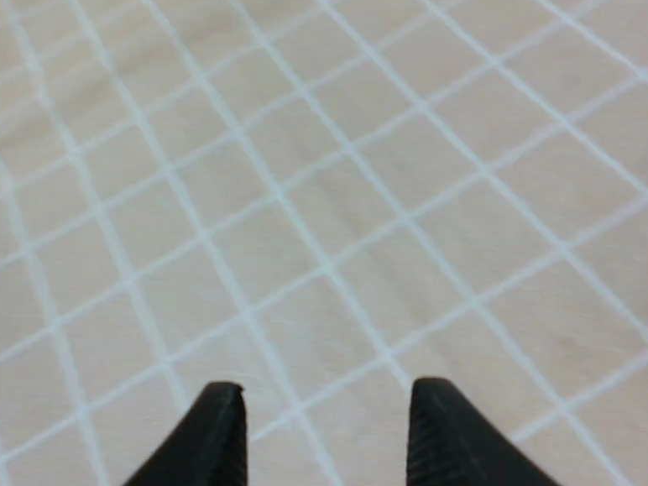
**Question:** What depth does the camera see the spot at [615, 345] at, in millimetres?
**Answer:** 262 millimetres

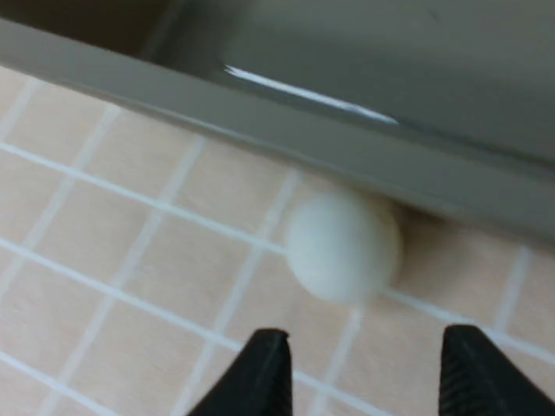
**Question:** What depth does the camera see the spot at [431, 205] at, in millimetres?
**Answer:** 175 millimetres

